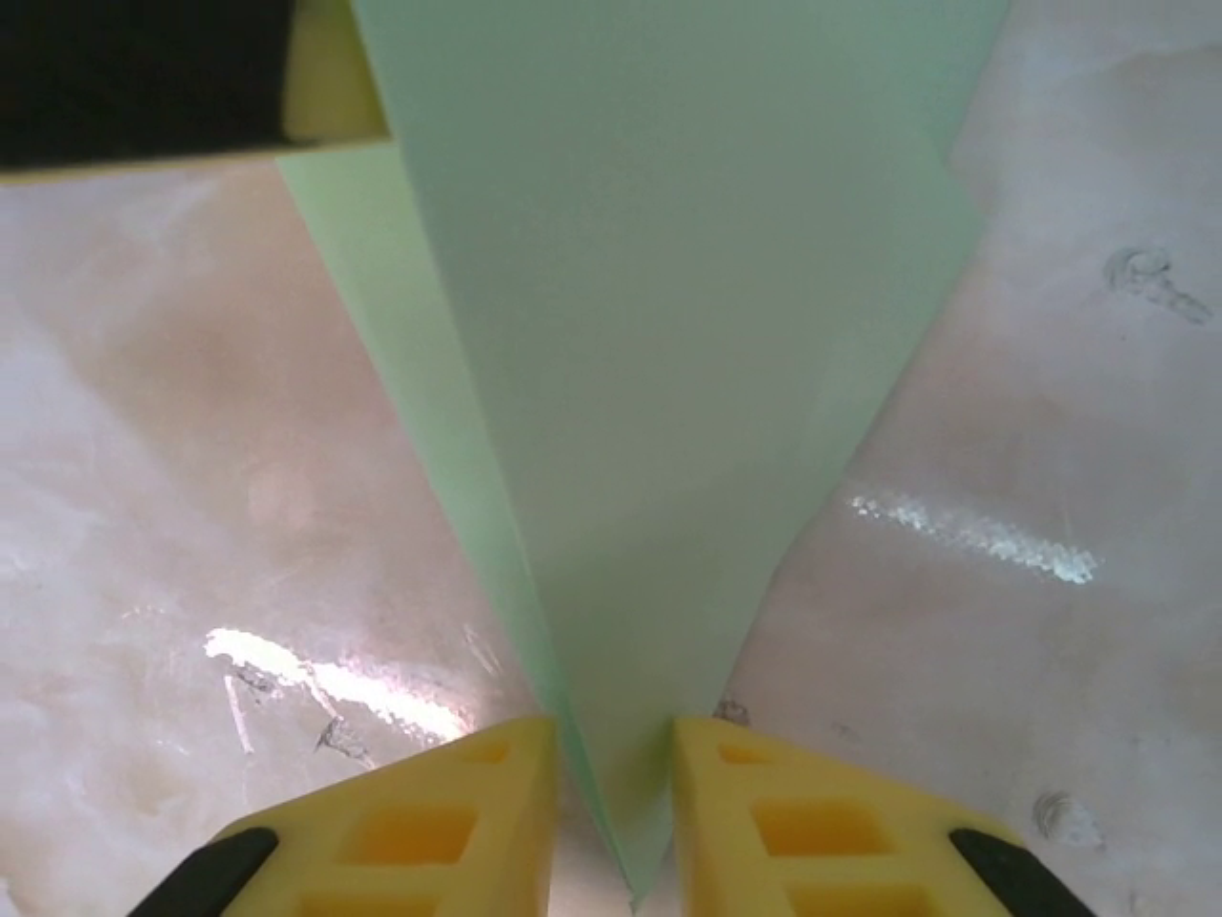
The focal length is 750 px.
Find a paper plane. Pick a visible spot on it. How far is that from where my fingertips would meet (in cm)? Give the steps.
Where the fingertips would meet: pixel (616, 750), depth ≈ 9.3 cm
Paper plane: pixel (669, 383), depth ≈ 9.8 cm
Ahead = object depth - fingertip depth = 9.8 - 9.3 = 0.5 cm
Right of the fingertips ≈ 0.7 cm
Down from the fingertips ≈ -4.6 cm
Straight-line distance = √(ahead² + right² + down²) = √(0.5² + 0.7² + (-4.6)²) = 4.7 cm
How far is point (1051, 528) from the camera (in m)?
0.097
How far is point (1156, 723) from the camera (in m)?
0.097
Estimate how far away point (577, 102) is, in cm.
9.9
